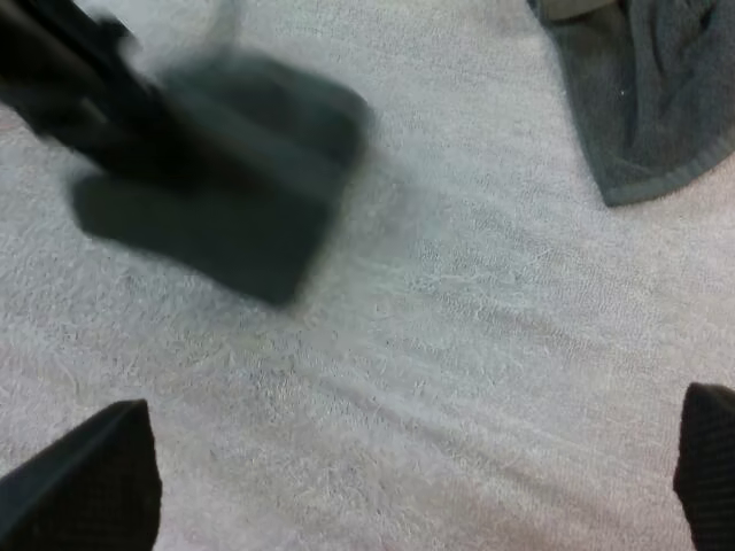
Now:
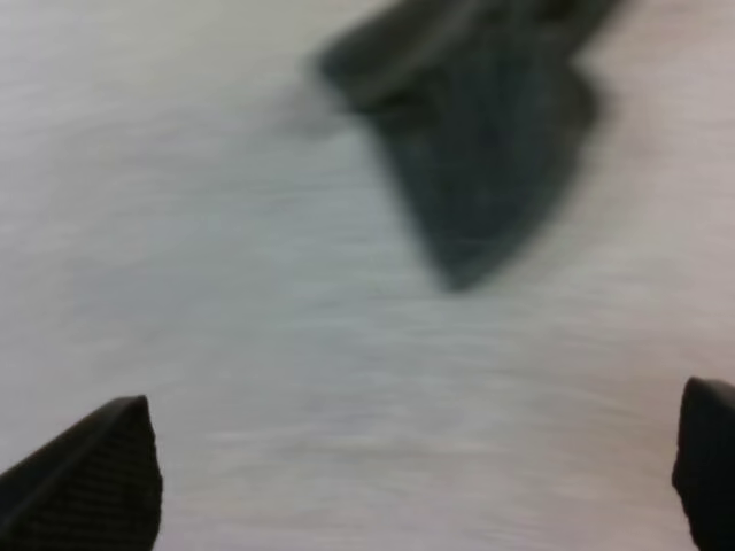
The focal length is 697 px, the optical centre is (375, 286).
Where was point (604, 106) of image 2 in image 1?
out of view
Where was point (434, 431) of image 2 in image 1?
[565, 314]
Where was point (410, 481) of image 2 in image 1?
[532, 348]
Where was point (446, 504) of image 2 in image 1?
[560, 376]
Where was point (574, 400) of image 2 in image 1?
[701, 325]
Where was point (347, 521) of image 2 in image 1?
[466, 364]
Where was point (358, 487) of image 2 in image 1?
[484, 339]
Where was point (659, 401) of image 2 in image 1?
out of view
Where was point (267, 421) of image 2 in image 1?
[412, 263]
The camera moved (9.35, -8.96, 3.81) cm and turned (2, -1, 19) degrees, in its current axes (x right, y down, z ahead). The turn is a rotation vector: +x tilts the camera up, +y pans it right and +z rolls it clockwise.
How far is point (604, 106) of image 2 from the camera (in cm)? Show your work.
In image 1: out of view, so can't triangulate
Depth by eye ≈ 43.8 cm
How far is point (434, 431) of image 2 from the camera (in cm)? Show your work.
In image 1: (565, 314)
Lens distortion: small
Without the rotation = (565, 314) rotated by (-2, 1, -19) degrees = (581, 272)
Disparity in y = 272 − 431 = -159 px
Pixels from centre = 272 − 286 = -14 px
Depth = (focal length × move down − pixels from centre × move ahead) ÷ disparity = (697 × (-8.96) − (-14) × 3.81) ÷ (-159) = (-6245.12 − (-53.34)) ÷ (-159) = -6191.78 ÷ (-159) = 38.9 cm
